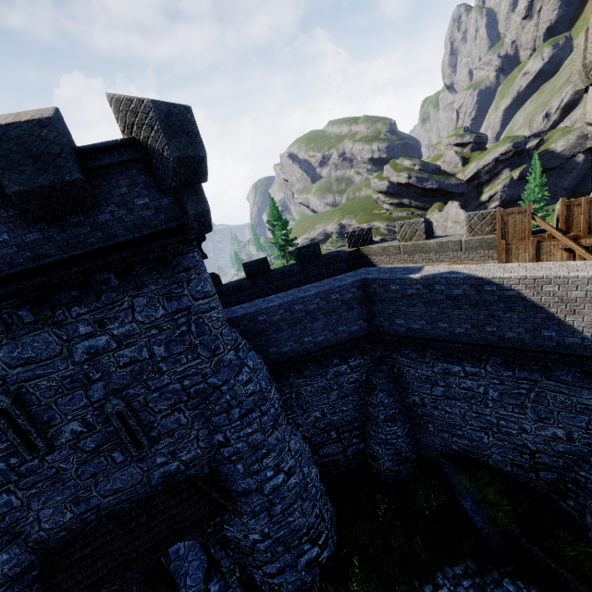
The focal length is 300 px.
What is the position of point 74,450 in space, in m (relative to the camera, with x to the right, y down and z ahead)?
(-6.39, 4.47, 8.53)

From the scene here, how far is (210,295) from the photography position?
9.09 metres

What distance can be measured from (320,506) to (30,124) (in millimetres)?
15033

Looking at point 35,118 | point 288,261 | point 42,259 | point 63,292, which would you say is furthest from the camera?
point 288,261

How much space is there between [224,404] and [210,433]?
4.35 ft

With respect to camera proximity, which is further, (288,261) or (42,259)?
(288,261)

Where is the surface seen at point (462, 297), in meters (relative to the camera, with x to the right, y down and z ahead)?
(5.65, 0.05, 10.02)

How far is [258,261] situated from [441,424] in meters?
11.7

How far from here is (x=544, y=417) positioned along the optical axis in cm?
1072

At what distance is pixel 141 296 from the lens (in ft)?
27.1

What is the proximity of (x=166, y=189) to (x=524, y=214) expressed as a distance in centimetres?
1256

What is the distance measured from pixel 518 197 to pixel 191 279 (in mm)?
70807

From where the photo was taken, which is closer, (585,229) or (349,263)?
(585,229)

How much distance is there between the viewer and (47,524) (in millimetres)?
8727

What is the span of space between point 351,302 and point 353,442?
317 inches

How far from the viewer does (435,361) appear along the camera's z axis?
40.2ft

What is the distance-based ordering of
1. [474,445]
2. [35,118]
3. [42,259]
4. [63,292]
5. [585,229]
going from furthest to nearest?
[474,445], [585,229], [63,292], [42,259], [35,118]

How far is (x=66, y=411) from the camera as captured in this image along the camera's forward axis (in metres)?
8.20

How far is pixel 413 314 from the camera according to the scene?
37.2ft

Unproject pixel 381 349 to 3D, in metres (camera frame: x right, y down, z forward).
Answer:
(3.92, 2.43, 13.55)

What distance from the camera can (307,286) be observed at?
12.5m

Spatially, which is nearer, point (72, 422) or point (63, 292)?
point (63, 292)

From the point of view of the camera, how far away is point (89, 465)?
346 inches
